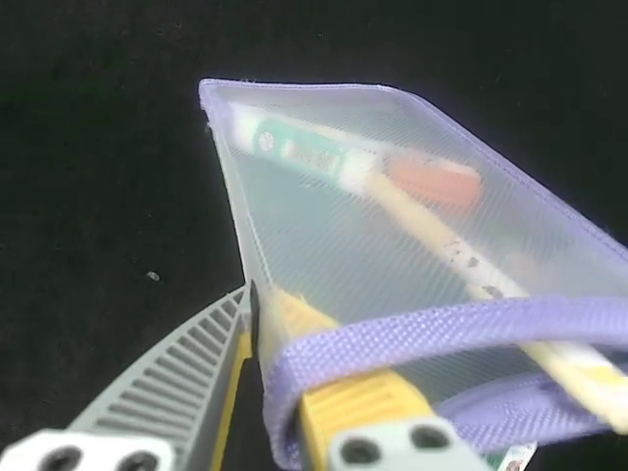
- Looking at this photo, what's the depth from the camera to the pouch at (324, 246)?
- 194 millimetres
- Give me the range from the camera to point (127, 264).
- 254 millimetres
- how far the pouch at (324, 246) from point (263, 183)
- 46 millimetres
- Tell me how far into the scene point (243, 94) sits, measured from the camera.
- 241 millimetres
